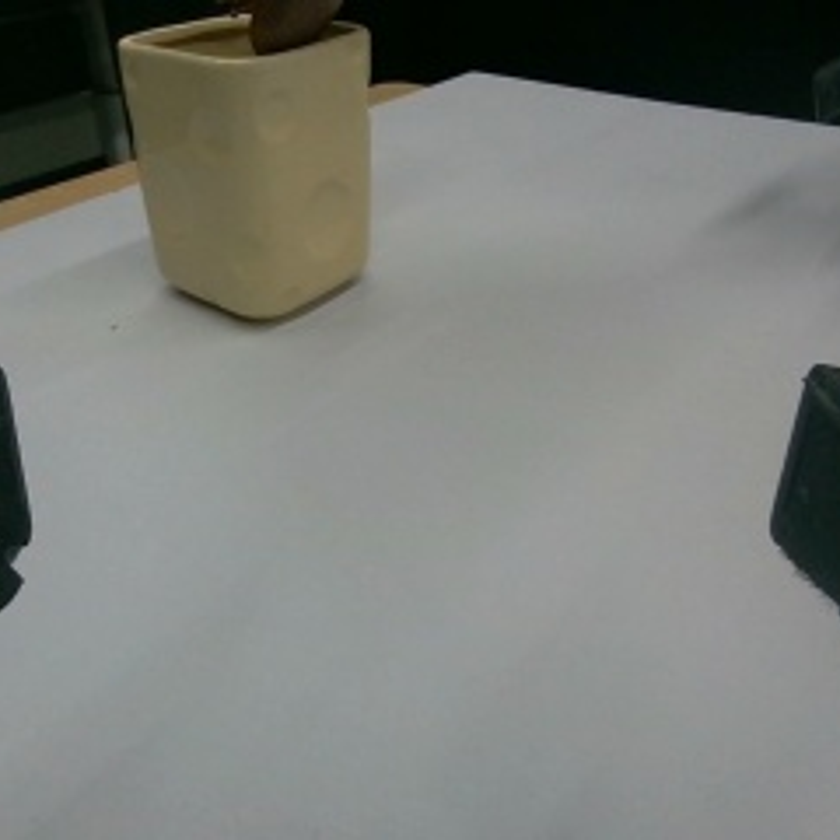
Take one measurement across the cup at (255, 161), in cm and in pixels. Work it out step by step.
Actual size ≈ 9.7 cm
Edge pixels: (138, 161), (369, 161)
Size in pixels = 369 − 138 = 231 px
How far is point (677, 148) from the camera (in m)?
0.528
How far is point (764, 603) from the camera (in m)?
0.210
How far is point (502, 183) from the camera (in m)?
0.483
